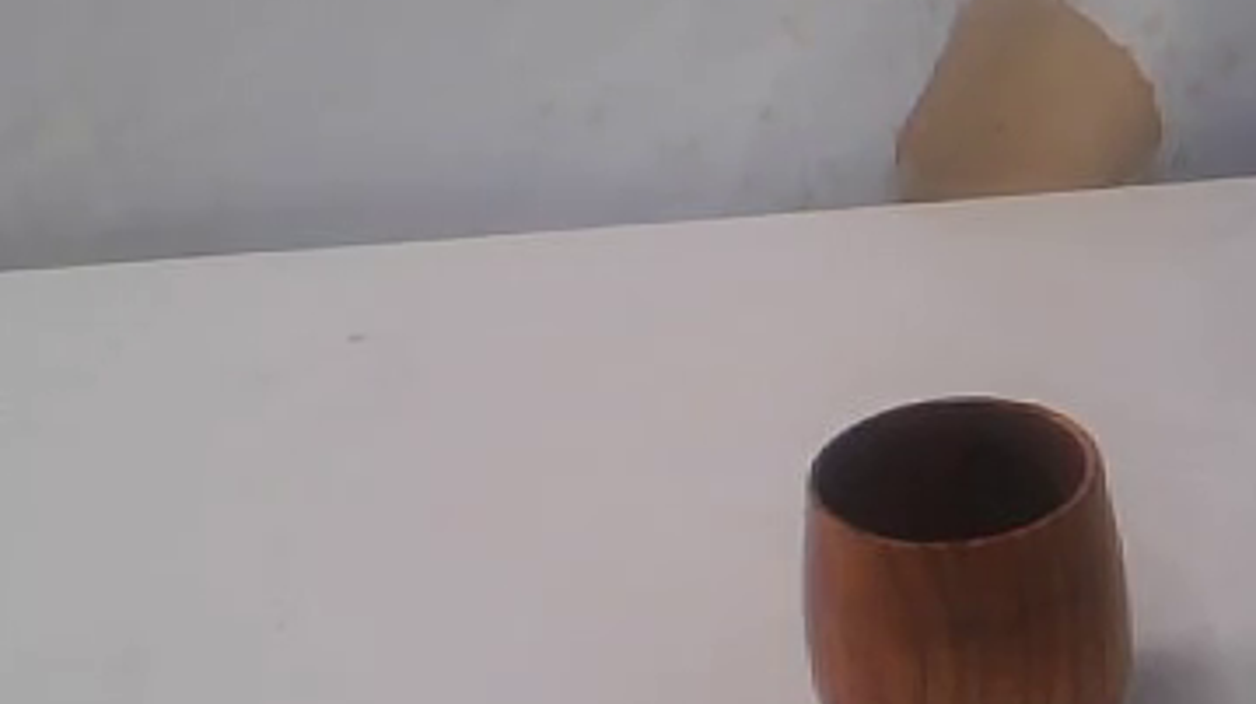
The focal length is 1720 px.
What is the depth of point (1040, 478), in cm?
40.2
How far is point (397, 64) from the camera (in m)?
0.730
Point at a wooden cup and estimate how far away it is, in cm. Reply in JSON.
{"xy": [967, 565], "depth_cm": 35.7}
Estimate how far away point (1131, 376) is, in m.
0.571
